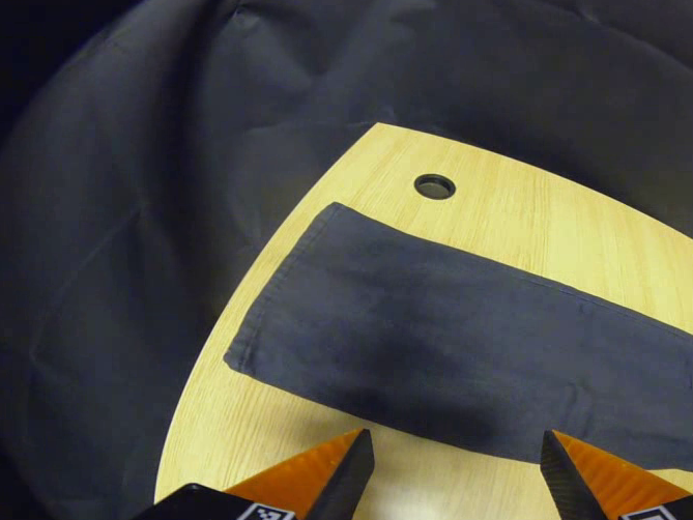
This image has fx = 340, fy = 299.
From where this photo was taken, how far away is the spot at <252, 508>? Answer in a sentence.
It's about 68 mm away.

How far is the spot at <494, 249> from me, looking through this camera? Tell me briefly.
Close to 357 mm.

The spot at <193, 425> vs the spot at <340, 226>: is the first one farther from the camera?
no

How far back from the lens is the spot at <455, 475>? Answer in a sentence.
It's roughly 198 mm from the lens.

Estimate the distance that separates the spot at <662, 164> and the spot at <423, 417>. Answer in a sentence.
I get 539 mm.

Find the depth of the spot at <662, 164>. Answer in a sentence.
That's 321 mm.

